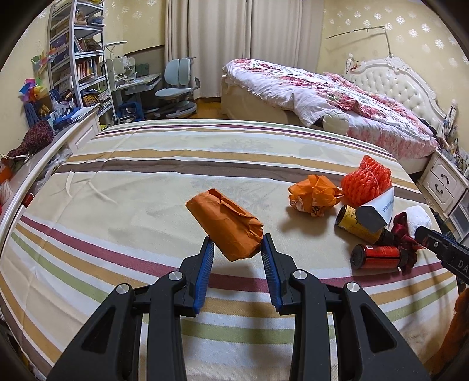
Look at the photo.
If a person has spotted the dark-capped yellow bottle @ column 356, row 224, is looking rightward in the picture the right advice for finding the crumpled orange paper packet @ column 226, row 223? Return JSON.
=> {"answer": "no"}
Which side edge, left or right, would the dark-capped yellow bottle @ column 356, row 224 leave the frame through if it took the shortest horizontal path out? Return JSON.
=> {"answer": "right"}
